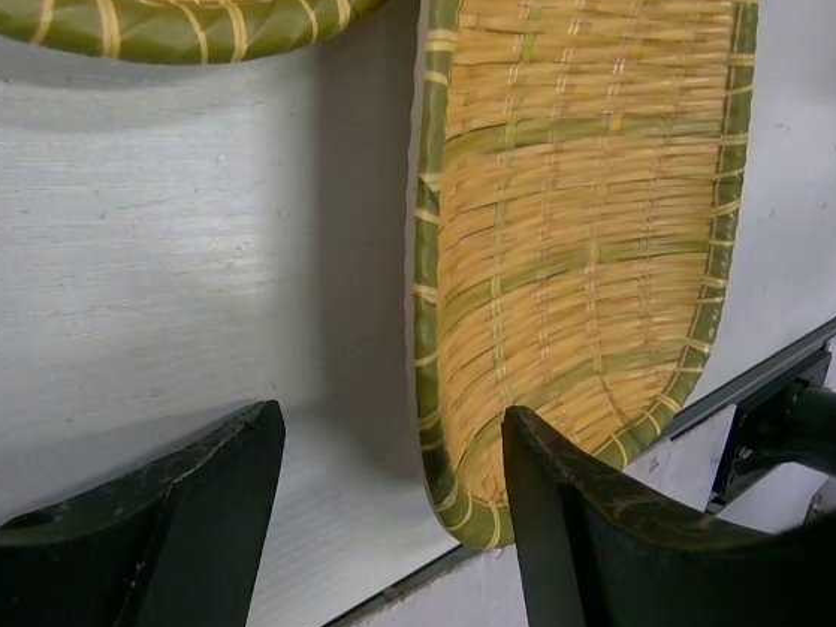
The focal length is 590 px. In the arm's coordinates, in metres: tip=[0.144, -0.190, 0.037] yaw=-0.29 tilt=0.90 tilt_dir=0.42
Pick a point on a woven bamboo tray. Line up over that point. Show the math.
Woven bamboo tray: pixel (157, 24)
Spot straight below the gripper: (389, 417)
Gap right in the image ≈ -0.046 m
Gap up in the image ≈ 0.084 m
Image right, in the arm's axes = (cos(yaw), sin(yaw)) = (cos(-0.29), sin(-0.29)) = (0.958, -0.286)
Image up, in the arm's axes = (-sin(yaw), cos(yaw)) = (0.286, 0.958)
Move = gap right × image right + gap up × image up = -0.046 × (0.958, -0.286) + 0.084 × (0.286, 0.958) = (-0.020, 0.094) m
Target = tip + move = (0.144, -0.190) + (-0.020, 0.094) = (0.124, -0.096) m
Length of the move = √((-0.020)² + 0.094²) = 0.096 m
Already lined up (within 0.02 m)? 0.096 ≥ 0.02, so no
